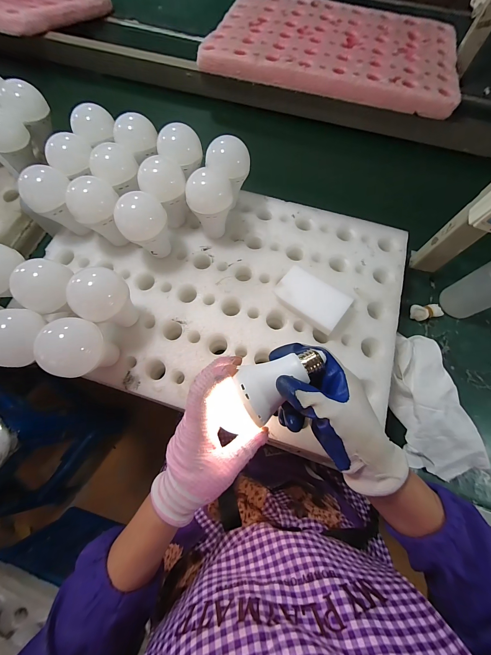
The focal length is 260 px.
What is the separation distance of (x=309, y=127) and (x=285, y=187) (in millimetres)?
159

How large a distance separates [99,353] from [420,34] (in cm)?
99.9

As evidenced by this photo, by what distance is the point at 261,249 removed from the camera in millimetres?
417

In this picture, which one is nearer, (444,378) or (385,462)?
(385,462)

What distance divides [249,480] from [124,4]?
1.354 m

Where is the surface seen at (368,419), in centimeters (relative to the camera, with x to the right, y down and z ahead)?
(11.1, 8.3, 23.3)

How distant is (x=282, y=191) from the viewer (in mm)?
817

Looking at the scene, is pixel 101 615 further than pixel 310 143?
No

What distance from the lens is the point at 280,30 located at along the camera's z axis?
1.989 ft

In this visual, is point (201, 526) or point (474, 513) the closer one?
point (474, 513)

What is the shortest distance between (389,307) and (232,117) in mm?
638

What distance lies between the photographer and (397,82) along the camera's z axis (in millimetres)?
514

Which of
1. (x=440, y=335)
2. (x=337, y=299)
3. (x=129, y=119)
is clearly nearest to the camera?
(x=337, y=299)

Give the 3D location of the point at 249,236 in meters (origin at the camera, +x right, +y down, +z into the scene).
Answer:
(0.007, -0.150, 0.423)

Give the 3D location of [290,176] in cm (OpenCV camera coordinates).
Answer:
(13.8, -46.1, 78.4)

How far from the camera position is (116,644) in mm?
223

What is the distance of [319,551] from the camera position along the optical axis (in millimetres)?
249

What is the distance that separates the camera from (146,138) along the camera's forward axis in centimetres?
39.2

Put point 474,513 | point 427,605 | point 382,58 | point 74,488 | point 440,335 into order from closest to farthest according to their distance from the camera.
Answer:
point 427,605, point 474,513, point 440,335, point 382,58, point 74,488

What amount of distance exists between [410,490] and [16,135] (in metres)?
0.712

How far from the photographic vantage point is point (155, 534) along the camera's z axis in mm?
244

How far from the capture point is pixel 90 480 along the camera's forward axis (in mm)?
1043

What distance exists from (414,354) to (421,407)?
81 millimetres
